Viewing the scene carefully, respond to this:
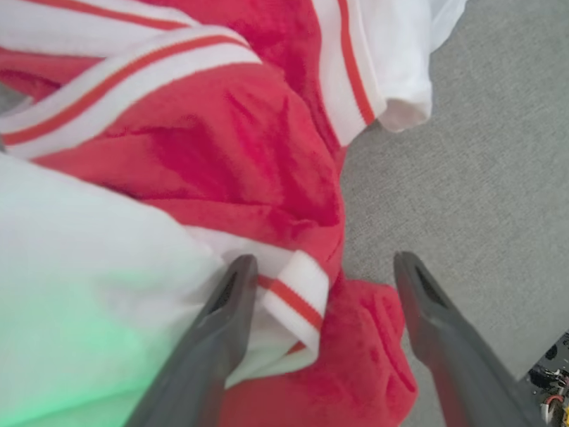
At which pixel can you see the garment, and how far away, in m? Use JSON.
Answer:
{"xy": [197, 129], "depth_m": 0.107}

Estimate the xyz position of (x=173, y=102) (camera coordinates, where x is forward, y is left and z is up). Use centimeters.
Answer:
(10.2, 3.1, 3.1)

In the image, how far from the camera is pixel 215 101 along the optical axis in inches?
4.09

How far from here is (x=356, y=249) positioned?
0.155 meters

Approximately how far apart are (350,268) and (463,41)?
0.412ft

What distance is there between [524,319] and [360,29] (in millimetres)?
188

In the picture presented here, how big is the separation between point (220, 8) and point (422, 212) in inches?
4.78

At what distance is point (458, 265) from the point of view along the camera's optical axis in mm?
171

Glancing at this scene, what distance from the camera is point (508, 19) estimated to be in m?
0.167

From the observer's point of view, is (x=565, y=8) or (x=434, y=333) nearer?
(x=434, y=333)

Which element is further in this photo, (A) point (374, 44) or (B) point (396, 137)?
(B) point (396, 137)

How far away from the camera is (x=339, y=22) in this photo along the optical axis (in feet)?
0.374

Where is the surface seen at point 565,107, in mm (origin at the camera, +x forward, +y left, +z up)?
(182, -167, 63)

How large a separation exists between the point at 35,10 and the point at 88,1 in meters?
0.014

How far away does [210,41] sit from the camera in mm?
105

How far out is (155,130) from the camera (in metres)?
0.107

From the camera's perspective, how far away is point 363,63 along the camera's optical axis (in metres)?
0.112

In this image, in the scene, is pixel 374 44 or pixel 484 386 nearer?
pixel 484 386

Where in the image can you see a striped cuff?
(295, 298)
